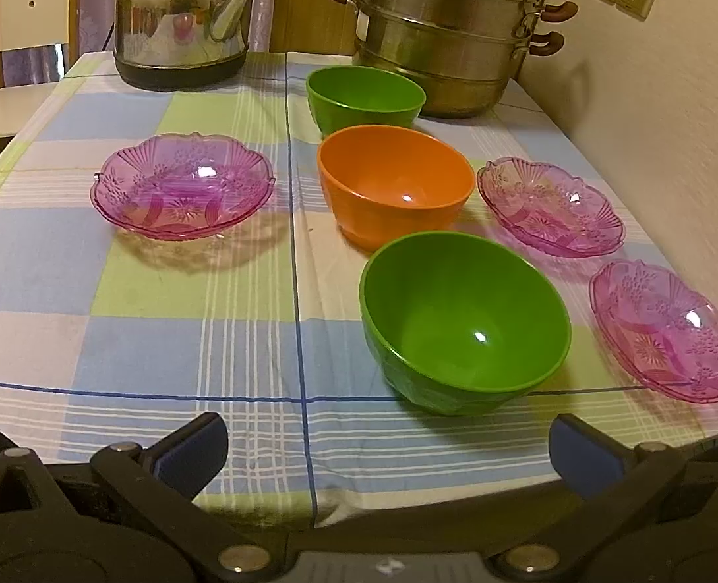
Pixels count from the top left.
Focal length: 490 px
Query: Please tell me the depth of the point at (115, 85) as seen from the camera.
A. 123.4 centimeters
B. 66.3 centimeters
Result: B. 66.3 centimeters
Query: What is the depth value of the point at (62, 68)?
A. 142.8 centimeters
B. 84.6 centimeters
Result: A. 142.8 centimeters
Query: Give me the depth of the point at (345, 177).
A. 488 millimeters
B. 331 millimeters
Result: A. 488 millimeters
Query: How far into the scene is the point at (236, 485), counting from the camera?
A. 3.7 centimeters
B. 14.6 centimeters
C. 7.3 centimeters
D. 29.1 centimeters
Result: D. 29.1 centimeters
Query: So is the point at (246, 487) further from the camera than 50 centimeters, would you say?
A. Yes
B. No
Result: B. No
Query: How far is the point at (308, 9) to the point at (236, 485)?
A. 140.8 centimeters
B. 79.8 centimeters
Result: B. 79.8 centimeters
